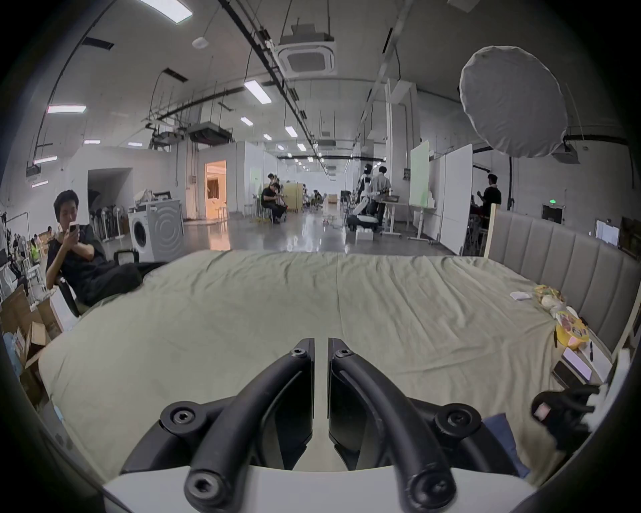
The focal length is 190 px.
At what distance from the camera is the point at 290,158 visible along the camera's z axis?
687.3cm

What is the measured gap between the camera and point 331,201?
698.3 cm

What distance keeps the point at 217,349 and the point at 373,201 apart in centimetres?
423.4

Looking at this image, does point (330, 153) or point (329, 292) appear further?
point (330, 153)

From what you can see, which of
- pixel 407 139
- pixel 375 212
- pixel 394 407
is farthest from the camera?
pixel 407 139

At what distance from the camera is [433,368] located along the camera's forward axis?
300mm

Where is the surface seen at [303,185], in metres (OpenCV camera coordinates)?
(-0.641, -2.737, 6.843)

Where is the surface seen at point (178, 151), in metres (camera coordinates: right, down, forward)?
(-5.442, -4.044, 5.175)

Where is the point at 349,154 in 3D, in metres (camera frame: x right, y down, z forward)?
(1.157, -4.200, 6.972)

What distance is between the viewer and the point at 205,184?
6221 millimetres

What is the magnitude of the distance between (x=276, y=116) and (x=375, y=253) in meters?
6.583

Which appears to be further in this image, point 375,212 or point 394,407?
point 375,212

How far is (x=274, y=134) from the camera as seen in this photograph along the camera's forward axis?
21.636 feet

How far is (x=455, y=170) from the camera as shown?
2.411m

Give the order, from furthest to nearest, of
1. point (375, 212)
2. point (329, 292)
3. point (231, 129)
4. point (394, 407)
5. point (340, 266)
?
point (231, 129) > point (375, 212) > point (340, 266) > point (329, 292) > point (394, 407)

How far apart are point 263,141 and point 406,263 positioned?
8098 millimetres

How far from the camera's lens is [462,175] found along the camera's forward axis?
2227 mm

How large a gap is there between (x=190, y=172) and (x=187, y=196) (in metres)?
0.981

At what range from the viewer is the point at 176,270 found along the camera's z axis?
72.9cm

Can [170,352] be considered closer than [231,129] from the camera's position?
Yes

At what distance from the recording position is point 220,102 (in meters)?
4.604

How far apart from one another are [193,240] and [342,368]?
15.286 ft

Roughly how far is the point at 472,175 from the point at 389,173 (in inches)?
147.65
